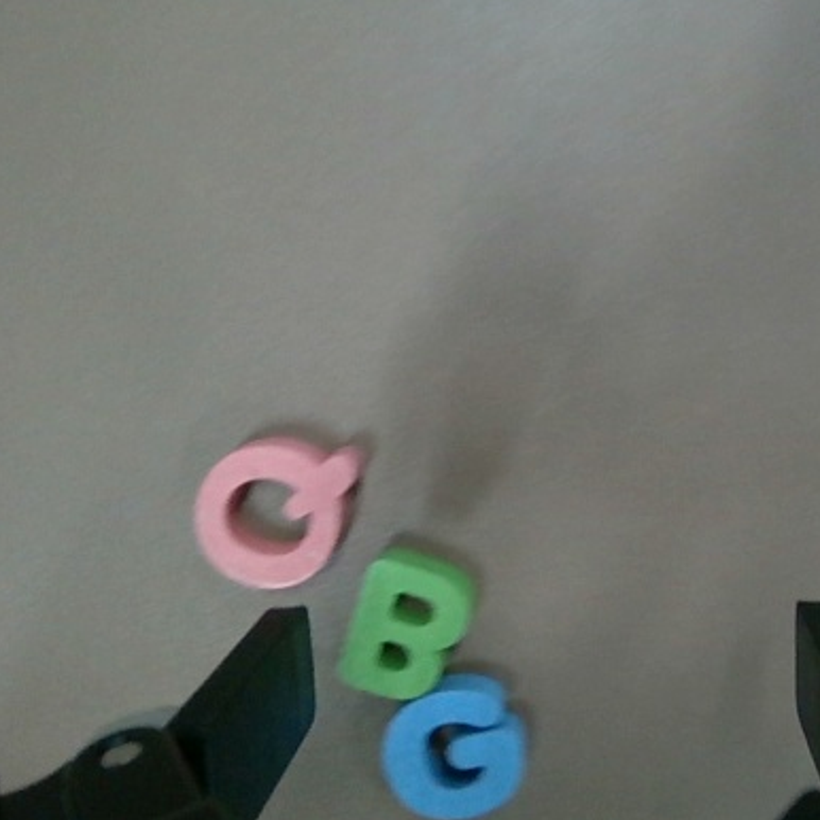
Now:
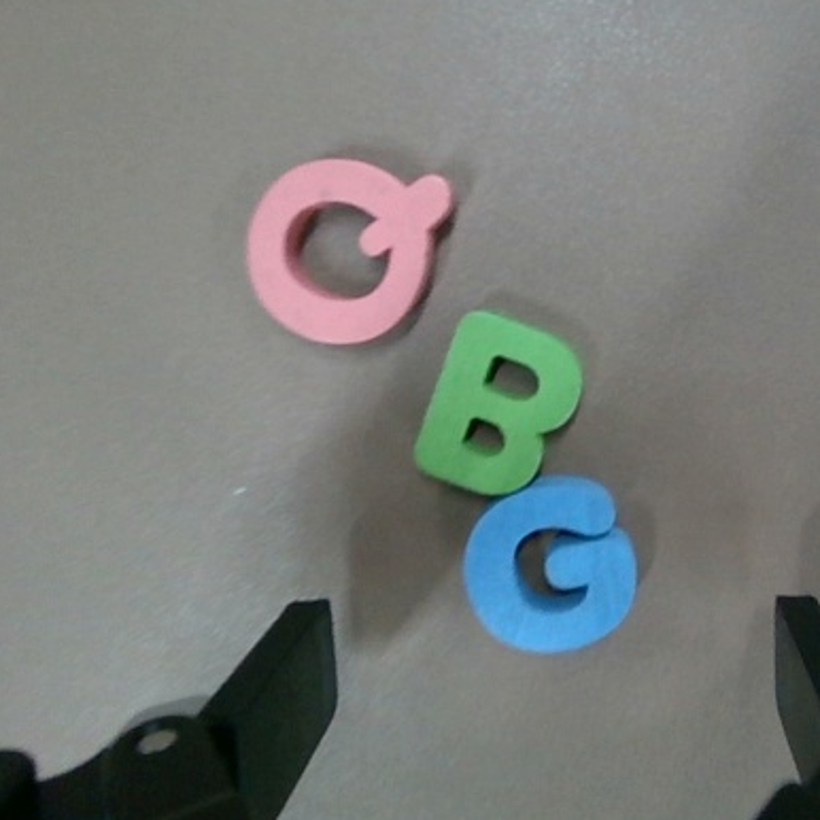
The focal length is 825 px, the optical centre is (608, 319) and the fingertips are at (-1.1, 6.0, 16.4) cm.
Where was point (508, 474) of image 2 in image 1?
[415, 683]
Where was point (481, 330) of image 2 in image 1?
[385, 574]
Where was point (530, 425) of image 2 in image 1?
[429, 645]
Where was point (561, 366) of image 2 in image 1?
[450, 598]
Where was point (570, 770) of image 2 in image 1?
out of view
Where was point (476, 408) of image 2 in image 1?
[385, 635]
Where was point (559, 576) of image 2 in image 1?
[460, 760]
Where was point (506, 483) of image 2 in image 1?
[414, 690]
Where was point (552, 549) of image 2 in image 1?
[453, 740]
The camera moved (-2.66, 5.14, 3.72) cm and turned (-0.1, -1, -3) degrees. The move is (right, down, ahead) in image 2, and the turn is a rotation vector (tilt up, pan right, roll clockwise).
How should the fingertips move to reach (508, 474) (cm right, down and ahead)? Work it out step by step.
Same point in image 1: (415, 683)
Lens distortion: small
Corrected for the turn = (415, 683) rotated by (0.1, 1, 3) degrees = (412, 670)
Parallax in y = 670 − 474 = 196 px
Pixels from centre = 670 − 319 = 351 px
Depth = (focal length × move down − pixels from centre × move ahead) / parallax = (825 × 5.14 − 351 × 3.72) / 196 = (4240.5 − 1305.72) / 196 = 2934.78 / 196 = 15.0 cm
Right of the camera = (x − centre x) × depth / focal length = (508 − 608) × 15.0 / 825 = -1.8 cm
Down from the camera = (y − centre y) × depth / focal length = (474 − 319) × 15.0 / 825 = 2.8 cm
From the fingertips = (right, down, depth) − fingertips = (-1.8, 2.8, 15.0) − (-1.1, 6.0, 16.4) = (-0.7, -3.2, -1.4) cm
Is that point where the fingertips would close? no
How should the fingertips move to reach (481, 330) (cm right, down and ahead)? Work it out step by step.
Same point in image 1: (385, 574)
Lens distortion: small
Corrected for the turn = (385, 574) rotated by (0.1, 1, 3) degrees = (388, 560)
Parallax in y = 560 − 330 = 230 px
Pixels from centre = 560 − 319 = 241 px
Depth = (focal length × move down − pixels from centre × move ahead) / parallax = (825 × 5.14 − 241 × 3.72) / 230 = (4240.5 − 896.52) / 230 = 3343.98 / 230 = 14.5 cm
Right of the camera = (x − centre x) × depth / focal length = (481 − 608) × 14.5 / 825 = -2.2 cm
Down from the camera = (y − centre y) × depth / focal length = (330 − 319) × 14.5 / 825 = 0.2 cm
From the fingertips = (right, down, depth) − fingertips = (-2.2, 0.2, 14.5) − (-1.1, 6.0, 16.4) = (-1.1, -5.8, -1.9) cm
Is that point where the fingertips would close? no
